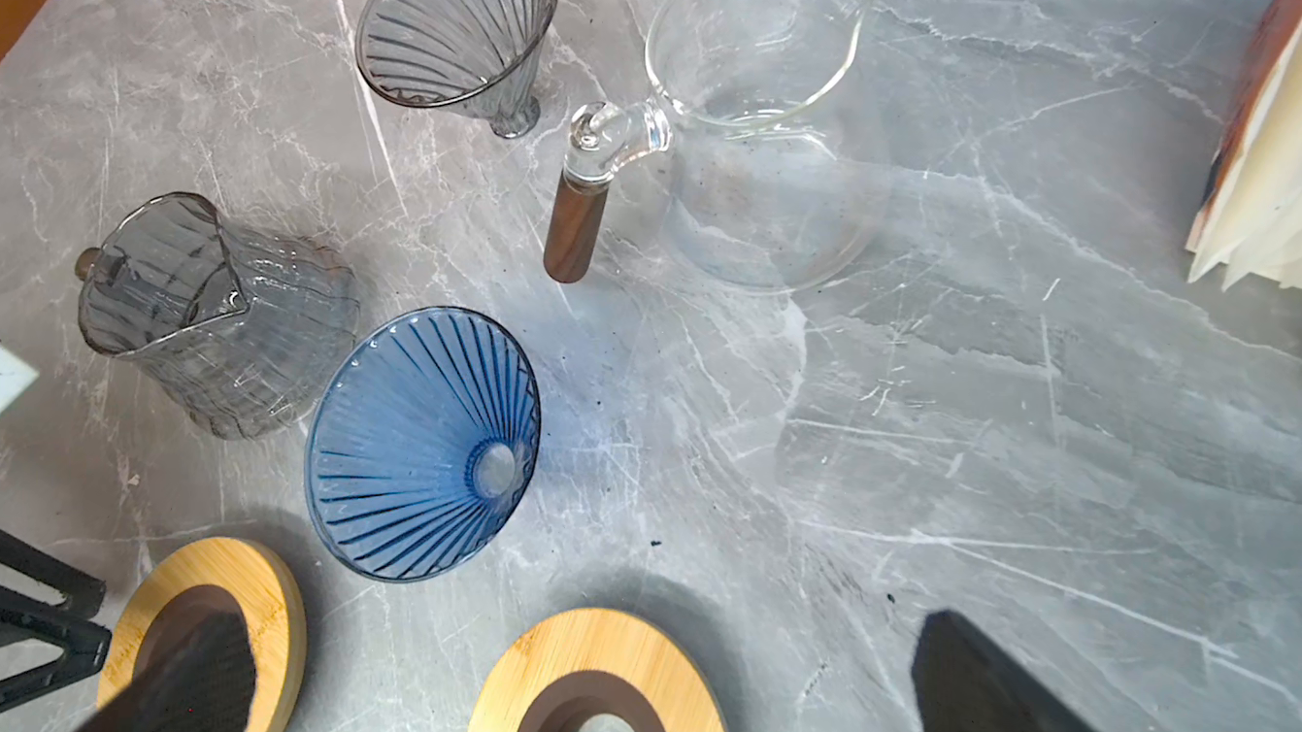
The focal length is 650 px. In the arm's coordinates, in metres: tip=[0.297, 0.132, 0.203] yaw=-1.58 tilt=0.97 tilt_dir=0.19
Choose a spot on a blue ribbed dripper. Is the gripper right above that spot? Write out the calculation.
Blue ribbed dripper: at (422, 445)
Spot straight below the gripper: (722, 632)
Error right in the picture ≈ -0.122 m
Error up in the picture ≈ 0.071 m
Picture right, in the arm's axes = (cos(yaw), sin(yaw)) = (cos(-1.58), sin(-1.58)) = (-0.009, -1.000)
Picture up, in the arm's axes = (-sin(yaw), cos(yaw)) = (1.000, -0.009)
Move = error right × picture right + error up × picture up = -0.122 × (-0.009, -1.000) + 0.071 × (1.000, -0.009) = (0.072, 0.121) m
Goal = tip + move = (0.297, 0.132) + (0.072, 0.121) = (0.369, 0.253) m
Length of the move = √(0.072² + 0.121²) = 0.141 m
Lined up (within 0.02 m)? 0.141 ≥ 0.02, so no
